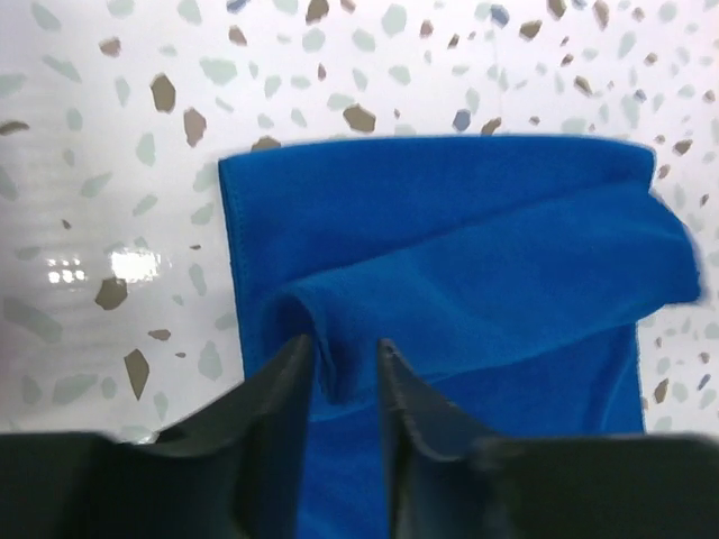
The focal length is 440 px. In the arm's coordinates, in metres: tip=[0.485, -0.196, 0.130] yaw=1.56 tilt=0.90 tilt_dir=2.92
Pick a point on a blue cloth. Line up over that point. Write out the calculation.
Blue cloth: pixel (508, 257)
Spot straight below the gripper: (311, 326)
Error right in the picture: about 0.129 m
Error up in the picture: about 0.039 m
Picture right, in the arm's axes = (cos(yaw), sin(yaw)) = (cos(1.56), sin(1.56)) = (0.011, 1.000)
Picture up, in the arm's axes = (-sin(yaw), cos(yaw)) = (-1.000, 0.011)
Move = error right * picture right + error up * picture up = 0.129 * (0.011, 1.000) + 0.039 * (-1.000, 0.011) = (-0.038, 0.129) m
Goal = tip + move = (0.485, -0.196) + (-0.038, 0.129) = (0.447, -0.067) m
Distance to move = sqrt((-0.038)^2 + 0.129^2) = 0.134 m
Already lined up (within 0.02 m)? 0.134 >= 0.02, so no
